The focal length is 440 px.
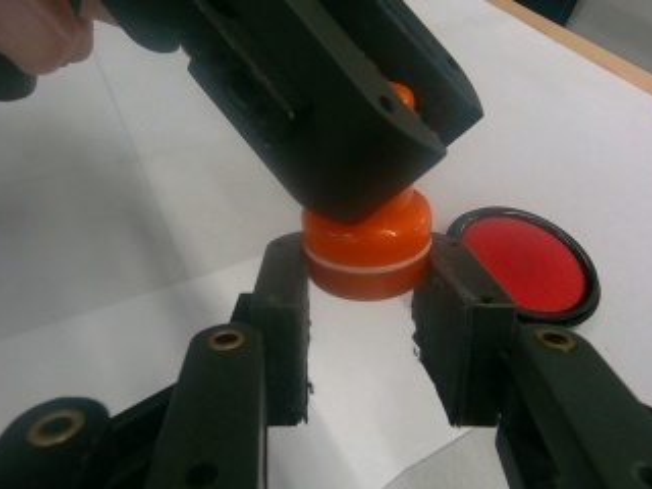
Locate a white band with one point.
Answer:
(365, 269)

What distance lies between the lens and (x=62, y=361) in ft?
0.51

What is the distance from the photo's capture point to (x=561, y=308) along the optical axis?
0.18 metres

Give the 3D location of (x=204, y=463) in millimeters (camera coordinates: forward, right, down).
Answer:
(47, -13, 23)

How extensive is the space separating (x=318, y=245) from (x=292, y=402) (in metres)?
0.03

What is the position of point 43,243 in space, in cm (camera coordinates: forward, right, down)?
(18.8, -12.1, 0.0)

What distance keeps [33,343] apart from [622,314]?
0.793 feet

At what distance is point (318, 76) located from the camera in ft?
0.25

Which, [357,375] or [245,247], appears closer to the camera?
[357,375]

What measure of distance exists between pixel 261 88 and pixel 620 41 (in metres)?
1.80

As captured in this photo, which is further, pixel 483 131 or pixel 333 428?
pixel 483 131

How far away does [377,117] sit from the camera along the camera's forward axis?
74 mm

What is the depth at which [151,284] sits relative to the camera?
180 mm

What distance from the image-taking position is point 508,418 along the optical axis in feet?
0.23

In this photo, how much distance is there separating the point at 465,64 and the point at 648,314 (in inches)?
9.24

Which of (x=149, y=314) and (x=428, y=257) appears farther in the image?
(x=149, y=314)

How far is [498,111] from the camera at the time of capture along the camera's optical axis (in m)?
0.31

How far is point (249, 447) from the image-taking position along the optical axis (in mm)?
49
